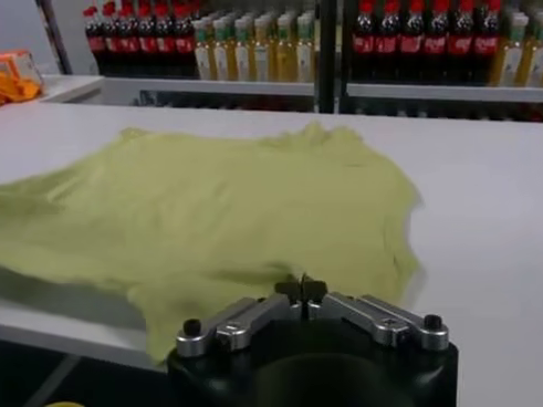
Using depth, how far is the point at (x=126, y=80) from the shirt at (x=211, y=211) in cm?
about 112.4 centimeters
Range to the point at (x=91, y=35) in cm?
about 136.6 centimeters
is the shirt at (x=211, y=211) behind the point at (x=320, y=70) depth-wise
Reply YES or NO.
NO
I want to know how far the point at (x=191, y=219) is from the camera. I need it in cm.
about 45.0 centimeters
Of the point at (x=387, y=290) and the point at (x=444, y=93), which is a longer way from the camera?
the point at (x=444, y=93)
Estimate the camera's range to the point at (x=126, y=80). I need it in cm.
about 137.8 centimeters
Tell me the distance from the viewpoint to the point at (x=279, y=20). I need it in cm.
about 118.5 centimeters
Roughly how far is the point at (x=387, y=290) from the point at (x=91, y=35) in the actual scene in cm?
about 145.5 centimeters
